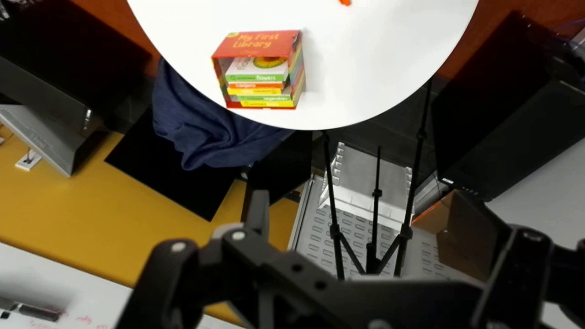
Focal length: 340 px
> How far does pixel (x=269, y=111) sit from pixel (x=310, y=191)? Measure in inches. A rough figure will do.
39
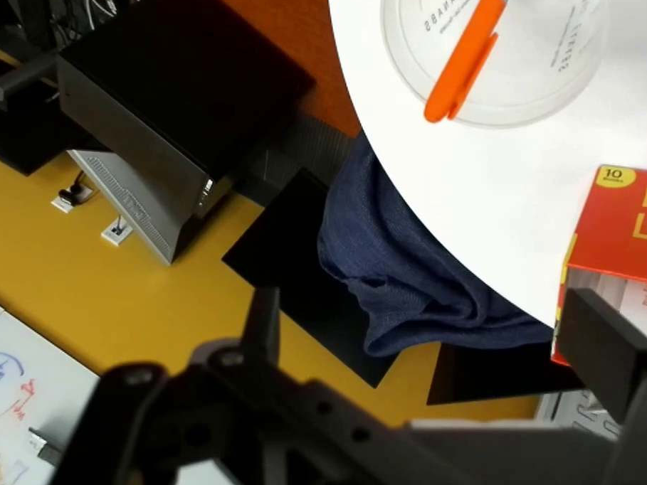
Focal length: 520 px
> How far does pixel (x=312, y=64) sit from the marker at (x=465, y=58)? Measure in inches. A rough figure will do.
50
